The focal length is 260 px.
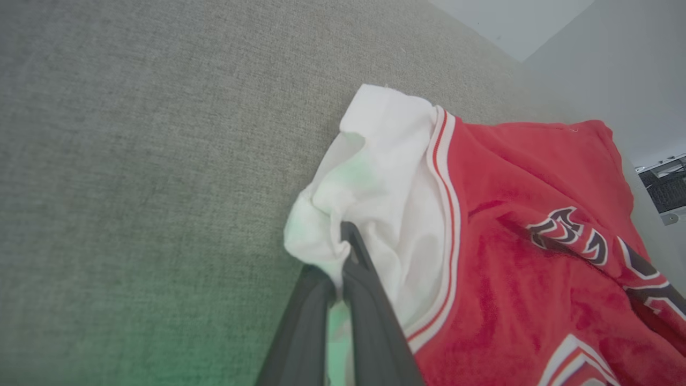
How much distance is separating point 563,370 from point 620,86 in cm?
89.8

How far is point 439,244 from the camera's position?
0.421ft

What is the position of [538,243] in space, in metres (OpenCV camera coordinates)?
(0.128, 0.026, 0.168)

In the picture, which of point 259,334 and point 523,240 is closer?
point 259,334

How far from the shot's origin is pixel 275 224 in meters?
0.111

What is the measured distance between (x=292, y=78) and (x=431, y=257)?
11.6cm

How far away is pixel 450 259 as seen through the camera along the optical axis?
0.128 metres

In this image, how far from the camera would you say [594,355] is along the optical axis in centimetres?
16.0

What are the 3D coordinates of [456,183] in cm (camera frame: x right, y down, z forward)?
(6.5, -1.2, 15.0)

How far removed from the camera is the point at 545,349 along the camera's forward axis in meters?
0.141

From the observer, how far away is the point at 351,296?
7.1cm

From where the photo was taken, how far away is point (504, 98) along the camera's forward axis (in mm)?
245

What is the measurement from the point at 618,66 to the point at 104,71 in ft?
3.233

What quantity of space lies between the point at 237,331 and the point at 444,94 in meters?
0.202

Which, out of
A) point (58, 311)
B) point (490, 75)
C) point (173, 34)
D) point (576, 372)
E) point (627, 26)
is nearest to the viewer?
point (58, 311)

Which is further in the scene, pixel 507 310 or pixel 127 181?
pixel 507 310

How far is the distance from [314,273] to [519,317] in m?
0.129

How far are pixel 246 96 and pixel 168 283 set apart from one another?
0.087 meters

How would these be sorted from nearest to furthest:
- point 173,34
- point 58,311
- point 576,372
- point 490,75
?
point 58,311 → point 173,34 → point 576,372 → point 490,75

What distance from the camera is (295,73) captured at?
141 millimetres

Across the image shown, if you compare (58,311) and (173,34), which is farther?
(173,34)

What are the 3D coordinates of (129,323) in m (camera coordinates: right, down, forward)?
(-0.069, 0.039, 0.082)

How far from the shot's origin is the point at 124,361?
0.079m
